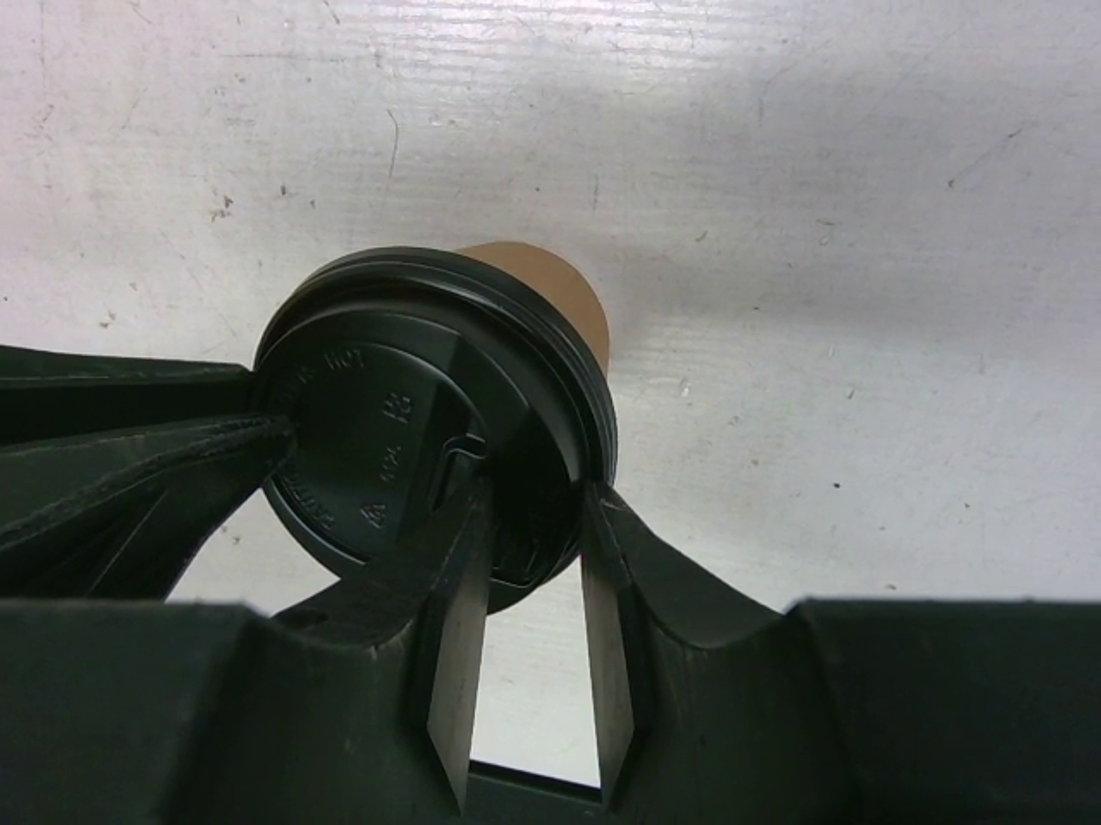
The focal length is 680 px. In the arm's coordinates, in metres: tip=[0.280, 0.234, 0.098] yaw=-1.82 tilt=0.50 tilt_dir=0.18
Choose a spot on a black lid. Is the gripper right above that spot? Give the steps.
Black lid: at (422, 370)
Going straight down, the gripper lands at: (533, 495)
Gap right in the picture ≈ -0.021 m
Gap up in the picture ≈ 0.030 m
Picture right, in the arm's axes = (cos(yaw), sin(yaw)) = (cos(-1.82), sin(-1.82)) = (-0.247, -0.969)
Picture up, in the arm's axes = (-sin(yaw), cos(yaw)) = (0.969, -0.247)
Move = gap right · picture right + gap up · picture up = -0.021 · (-0.247, -0.969) + 0.030 · (0.969, -0.247) = (0.034, 0.013) m
Target = tip + move = (0.280, 0.234) + (0.034, 0.013) = (0.314, 0.247) m
Length of the move = √(0.034² + 0.013²) = 0.036 m
Lined up (within 0.02 m)? 0.036 ≥ 0.02, so no
